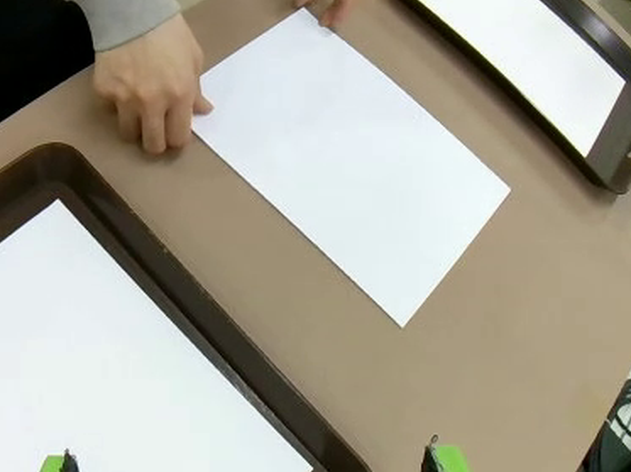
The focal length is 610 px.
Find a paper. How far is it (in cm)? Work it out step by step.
Pixel: (329, 139)
Edges: (237, 53), (457, 259)
Apparent span = √((457 - 237)² + (259 - 53)²) = 301 px
Physical span ≈ 29.3 cm
Depth = focal length × physical span / apparent span = 610 × 29.3 / 301 = 59.4 cm
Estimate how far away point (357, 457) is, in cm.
43.7
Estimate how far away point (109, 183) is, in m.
0.474
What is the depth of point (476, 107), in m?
0.622
